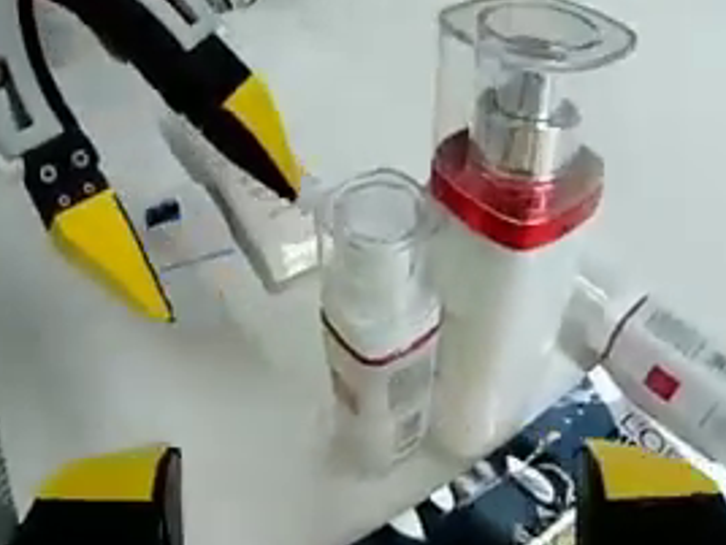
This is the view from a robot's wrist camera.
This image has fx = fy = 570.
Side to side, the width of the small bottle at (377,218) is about 3.2 centimetres.
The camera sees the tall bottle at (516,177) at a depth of 12.9 centimetres.
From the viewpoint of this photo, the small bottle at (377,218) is 13.7 centimetres away.
